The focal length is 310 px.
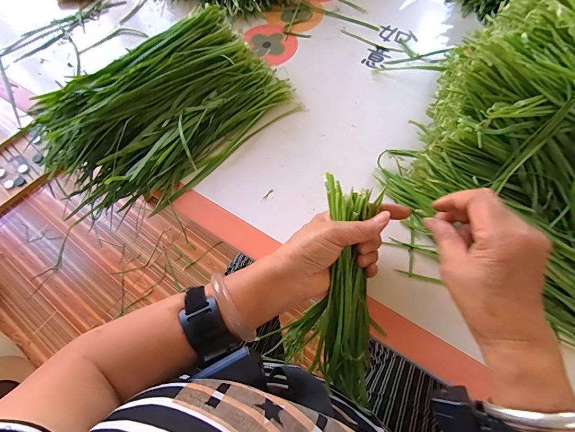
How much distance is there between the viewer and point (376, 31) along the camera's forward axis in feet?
1.800

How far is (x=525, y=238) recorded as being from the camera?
238 millimetres

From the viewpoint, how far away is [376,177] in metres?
0.418

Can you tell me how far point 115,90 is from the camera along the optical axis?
1.297 ft

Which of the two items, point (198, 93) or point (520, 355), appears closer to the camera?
point (520, 355)

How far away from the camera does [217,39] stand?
1.423 ft

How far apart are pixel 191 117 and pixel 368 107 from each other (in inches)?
9.94

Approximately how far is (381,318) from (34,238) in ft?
4.286

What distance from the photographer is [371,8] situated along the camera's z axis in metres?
0.574

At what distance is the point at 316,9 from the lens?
0.568 metres

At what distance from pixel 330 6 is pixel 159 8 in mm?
312

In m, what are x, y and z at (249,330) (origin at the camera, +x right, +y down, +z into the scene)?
(-0.038, 0.113, 0.298)

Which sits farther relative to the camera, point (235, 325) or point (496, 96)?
point (496, 96)

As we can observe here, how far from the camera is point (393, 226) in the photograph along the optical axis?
38.6 centimetres

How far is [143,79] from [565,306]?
55.0cm

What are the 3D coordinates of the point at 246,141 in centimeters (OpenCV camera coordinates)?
(-5.9, -10.2, 43.8)

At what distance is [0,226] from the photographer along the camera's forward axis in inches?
43.82

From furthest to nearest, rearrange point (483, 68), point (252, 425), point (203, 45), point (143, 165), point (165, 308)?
point (203, 45) → point (143, 165) → point (483, 68) → point (165, 308) → point (252, 425)

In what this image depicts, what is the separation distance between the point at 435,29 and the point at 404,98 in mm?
170

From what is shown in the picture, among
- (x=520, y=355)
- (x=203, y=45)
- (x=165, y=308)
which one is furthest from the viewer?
(x=203, y=45)

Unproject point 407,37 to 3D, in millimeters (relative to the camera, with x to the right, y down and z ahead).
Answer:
(193, -287, 543)

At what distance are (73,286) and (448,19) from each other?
126.3cm
